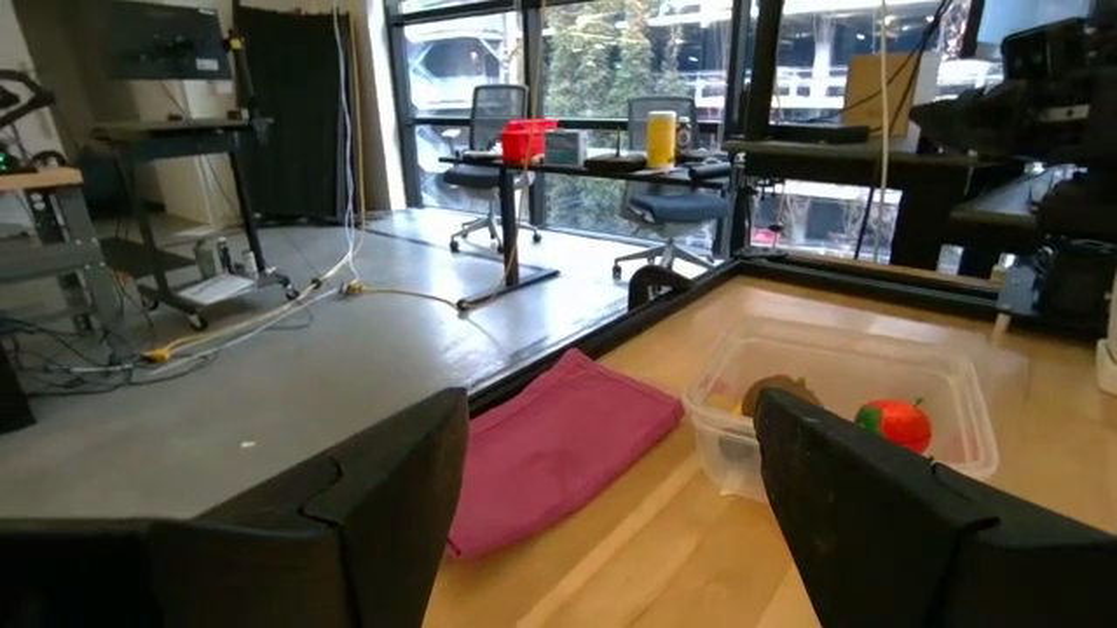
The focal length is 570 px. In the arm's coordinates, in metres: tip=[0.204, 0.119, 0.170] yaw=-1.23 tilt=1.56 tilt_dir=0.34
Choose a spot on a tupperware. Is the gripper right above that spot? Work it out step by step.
Tupperware: pixel (952, 393)
Spot straight below the gripper: below the image
Error right in the image ≈ 0.258 m
Error up in the image ≈ 0.248 m
Image right, in the arm's axes = (cos(yaw), sin(yaw)) = (cos(-1.23), sin(-1.23)) = (0.334, -0.942)
Image up, in the arm's axes = (-sin(yaw), cos(yaw)) = (0.942, 0.334)
Move = error right · image right + error up · image up = 0.258 · (0.334, -0.942) + 0.248 · (0.942, 0.334) = (0.320, -0.160) m
Target = tip + move = (0.204, 0.119) + (0.320, -0.160) = (0.524, -0.041) m
Length of the move = √(0.320² + (-0.160)²) = 0.358 m
Lined up (within 0.02 m)? 0.358 ≥ 0.02, so no
